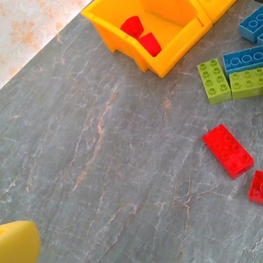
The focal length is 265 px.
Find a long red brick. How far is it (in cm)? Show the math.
Location: (228, 150)
Edges: (212, 129), (244, 171)
Size in pixels = √((244 − 212)² + (171 − 129)²) = 53 px
Real size ≈ 6.5 cm
Distance from the camera = focal length × real size ÷ size in pixels = 265 × 6.5 ÷ 53 = 32.5 cm
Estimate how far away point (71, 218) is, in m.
0.361
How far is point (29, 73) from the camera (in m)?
0.538
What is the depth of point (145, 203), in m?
0.340
